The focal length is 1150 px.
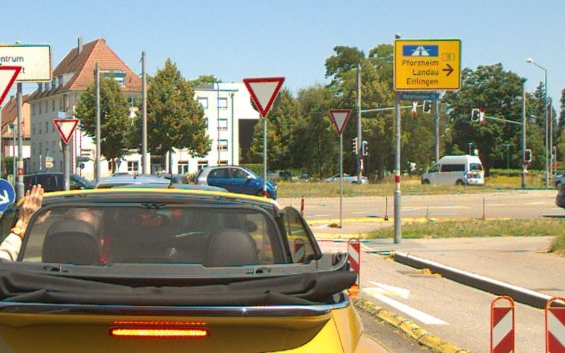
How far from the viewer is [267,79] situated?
21.6 metres

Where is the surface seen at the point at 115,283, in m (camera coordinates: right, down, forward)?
(-0.54, 0.33, 3.69)

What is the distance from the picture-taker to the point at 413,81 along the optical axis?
26221mm

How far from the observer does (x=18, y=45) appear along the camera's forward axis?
81.8ft

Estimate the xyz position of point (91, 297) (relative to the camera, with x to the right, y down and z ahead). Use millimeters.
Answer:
(-600, 363, 3570)

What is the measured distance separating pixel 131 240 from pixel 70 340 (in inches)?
48.5

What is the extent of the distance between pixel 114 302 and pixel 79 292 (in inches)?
4.9

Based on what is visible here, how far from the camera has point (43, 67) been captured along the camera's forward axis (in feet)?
82.4

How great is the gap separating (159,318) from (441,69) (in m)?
23.4

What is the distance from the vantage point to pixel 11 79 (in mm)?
20909

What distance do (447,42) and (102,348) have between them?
23.5 metres

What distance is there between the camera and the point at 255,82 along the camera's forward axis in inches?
854

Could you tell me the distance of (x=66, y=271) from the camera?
4.36 metres

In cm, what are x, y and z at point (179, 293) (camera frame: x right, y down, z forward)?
(-33, 35, 363)

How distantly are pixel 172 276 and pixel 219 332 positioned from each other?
16.4 inches

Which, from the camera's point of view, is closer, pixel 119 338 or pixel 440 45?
pixel 119 338

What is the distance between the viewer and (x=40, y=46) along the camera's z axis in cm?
2506

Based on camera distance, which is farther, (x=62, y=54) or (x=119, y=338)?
(x=62, y=54)

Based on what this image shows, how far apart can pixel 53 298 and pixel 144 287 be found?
30 cm

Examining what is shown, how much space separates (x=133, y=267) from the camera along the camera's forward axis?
4.56 meters

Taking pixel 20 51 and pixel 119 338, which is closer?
pixel 119 338
